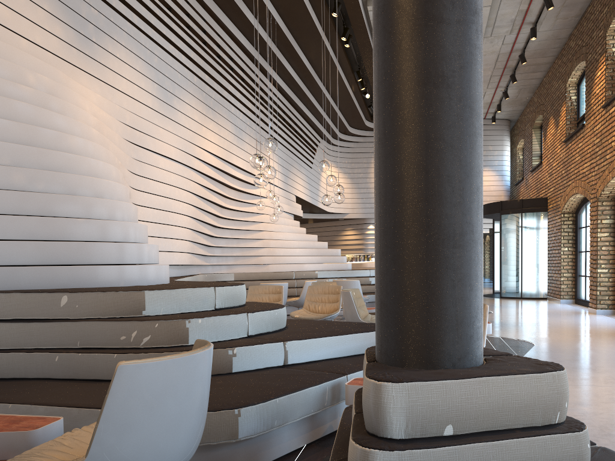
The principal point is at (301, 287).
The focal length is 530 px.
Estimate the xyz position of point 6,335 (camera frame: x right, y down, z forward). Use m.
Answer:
(-1.83, 0.30, 3.29)

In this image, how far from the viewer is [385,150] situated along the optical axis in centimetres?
178

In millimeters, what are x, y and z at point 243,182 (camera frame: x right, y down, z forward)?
(-1144, -2091, 10482)

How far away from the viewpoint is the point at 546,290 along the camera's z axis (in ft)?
47.4

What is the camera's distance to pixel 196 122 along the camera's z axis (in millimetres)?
7965

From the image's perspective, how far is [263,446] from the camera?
276cm

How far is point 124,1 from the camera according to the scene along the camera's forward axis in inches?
242

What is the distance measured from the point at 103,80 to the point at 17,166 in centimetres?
225

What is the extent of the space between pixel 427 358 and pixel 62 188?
11.2ft

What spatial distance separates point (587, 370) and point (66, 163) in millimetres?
5024

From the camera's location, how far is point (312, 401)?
2992 mm

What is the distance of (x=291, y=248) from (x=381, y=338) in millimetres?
10638

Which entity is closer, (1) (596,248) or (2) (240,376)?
(2) (240,376)

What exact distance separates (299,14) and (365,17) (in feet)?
5.15

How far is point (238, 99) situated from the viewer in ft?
32.4

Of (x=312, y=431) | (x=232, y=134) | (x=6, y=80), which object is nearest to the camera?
(x=312, y=431)

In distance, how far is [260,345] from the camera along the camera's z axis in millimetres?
3441

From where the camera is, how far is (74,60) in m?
5.23

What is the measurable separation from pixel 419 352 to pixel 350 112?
15836mm

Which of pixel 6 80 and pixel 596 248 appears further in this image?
pixel 596 248

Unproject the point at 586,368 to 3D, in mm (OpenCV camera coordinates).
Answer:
(2785, 787, 5172)

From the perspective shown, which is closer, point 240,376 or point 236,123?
point 240,376

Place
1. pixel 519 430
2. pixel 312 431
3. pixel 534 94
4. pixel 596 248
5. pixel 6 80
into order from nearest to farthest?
1. pixel 519 430
2. pixel 312 431
3. pixel 6 80
4. pixel 596 248
5. pixel 534 94
